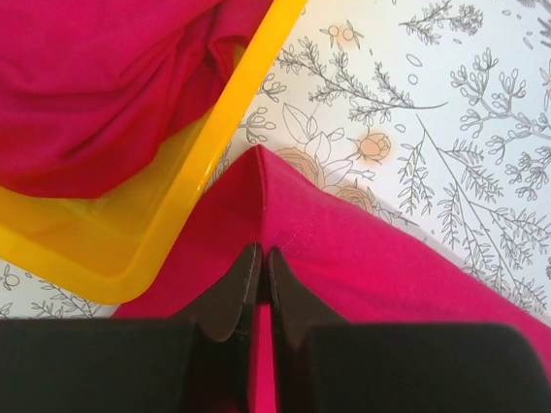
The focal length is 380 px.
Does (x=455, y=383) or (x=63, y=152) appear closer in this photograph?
(x=455, y=383)

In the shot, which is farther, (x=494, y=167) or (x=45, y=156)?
(x=494, y=167)

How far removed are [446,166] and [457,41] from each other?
0.254 ft

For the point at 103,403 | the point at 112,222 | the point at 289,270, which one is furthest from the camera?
the point at 112,222

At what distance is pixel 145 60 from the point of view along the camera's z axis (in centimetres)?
16.5

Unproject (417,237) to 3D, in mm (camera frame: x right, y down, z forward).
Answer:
(88, 19, 237)

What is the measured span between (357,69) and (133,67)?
129mm

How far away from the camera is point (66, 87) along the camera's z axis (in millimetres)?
159

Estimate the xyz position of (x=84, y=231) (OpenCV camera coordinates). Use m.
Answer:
(-0.094, 0.012, 0.184)

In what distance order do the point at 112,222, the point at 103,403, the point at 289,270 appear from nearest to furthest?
the point at 103,403 < the point at 289,270 < the point at 112,222

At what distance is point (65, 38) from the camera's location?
167 millimetres

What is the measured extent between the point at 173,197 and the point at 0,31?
0.360 ft

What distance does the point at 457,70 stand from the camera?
237 mm

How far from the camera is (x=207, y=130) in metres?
0.151

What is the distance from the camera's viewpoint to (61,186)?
176mm

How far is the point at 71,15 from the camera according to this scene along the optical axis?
0.553 ft

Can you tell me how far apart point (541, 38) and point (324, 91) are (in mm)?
150

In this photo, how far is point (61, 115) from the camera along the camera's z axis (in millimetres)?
160

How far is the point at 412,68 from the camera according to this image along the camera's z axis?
232 millimetres

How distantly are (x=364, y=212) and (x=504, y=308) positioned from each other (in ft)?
0.376

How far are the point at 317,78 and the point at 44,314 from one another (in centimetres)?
20.2

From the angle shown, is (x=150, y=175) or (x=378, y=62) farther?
(x=378, y=62)

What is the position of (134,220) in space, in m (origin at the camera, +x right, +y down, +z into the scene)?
(-0.076, 0.008, 0.203)
